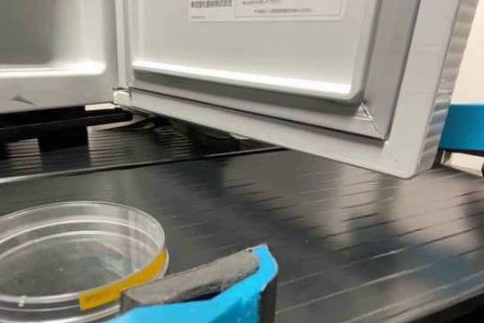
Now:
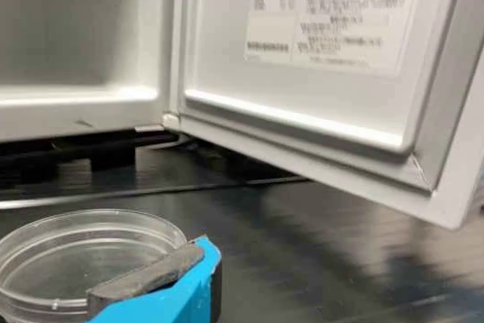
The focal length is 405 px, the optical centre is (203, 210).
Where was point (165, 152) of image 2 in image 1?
[119, 131]
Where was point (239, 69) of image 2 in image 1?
[184, 31]
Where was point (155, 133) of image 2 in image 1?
[107, 112]
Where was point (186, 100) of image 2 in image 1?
[134, 72]
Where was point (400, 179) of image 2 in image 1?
[351, 130]
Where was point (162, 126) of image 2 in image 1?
[113, 104]
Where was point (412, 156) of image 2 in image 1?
[362, 104]
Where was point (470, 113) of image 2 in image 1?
[416, 50]
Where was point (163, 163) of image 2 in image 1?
[117, 141]
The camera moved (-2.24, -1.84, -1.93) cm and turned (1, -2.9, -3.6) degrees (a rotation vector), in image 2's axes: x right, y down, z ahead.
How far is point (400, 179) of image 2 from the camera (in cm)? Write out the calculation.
In image 1: (351, 130)
Lens distortion: small
Without the rotation = (351, 130) rotated by (-1, 2.9, 3.6) degrees = (379, 146)
Shift in y = 146 - 179 = -33 px
Pixels from centre = 146 - 210 = -64 px
Depth = (focal length * move down - pixels from centre * move ahead) / shift = (405 * (-1.84) - (-64) * (-1.93)) / (-33) = (-745.2 - 123.52) / (-33) = -868.72 / (-33) = 26.3 cm
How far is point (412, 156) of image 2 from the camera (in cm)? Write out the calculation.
In image 1: (362, 104)
Lens distortion: small
Without the rotation = (362, 104) rotated by (-1, 2.9, 3.6) degrees = (392, 120)
Shift in y = 120 - 156 = -36 px
Pixels from centre = 120 - 210 = -90 px
Depth = (focal length * move down - pixels from centre * move ahead) / shift = (405 * (-1.84) - (-90) * (-1.93)) / (-36) = (-745.2 - 173.7) / (-36) = -918.9 / (-36) = 25.5 cm
